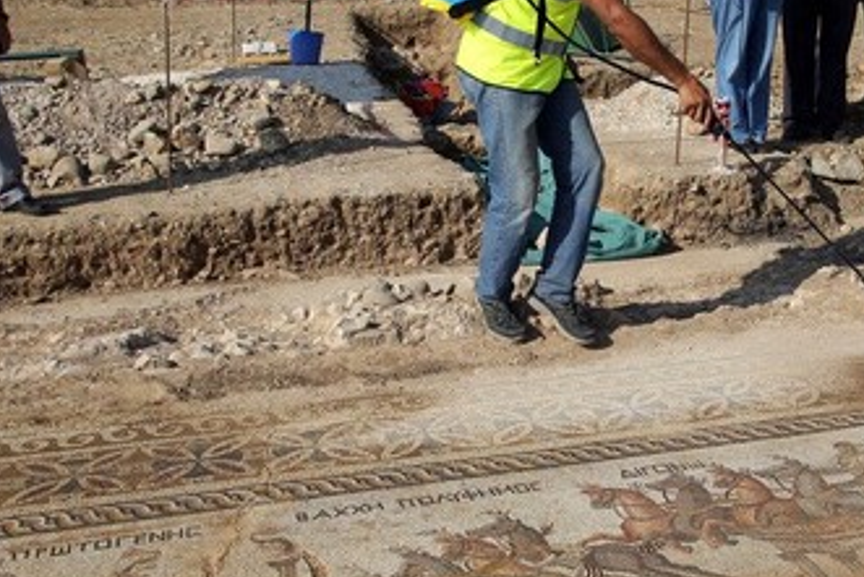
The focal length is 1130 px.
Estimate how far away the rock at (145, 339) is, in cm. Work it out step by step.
Edge pixels: (116, 347), (168, 334)
Physical span: about 20.3 cm
Span in the image = sqrt((168 - 116)^2 + (347 - 334)^2) = 54 px
Depth = focal length * physical span / span in the image = 1130 * 20.3 / 54 = 424.8 cm
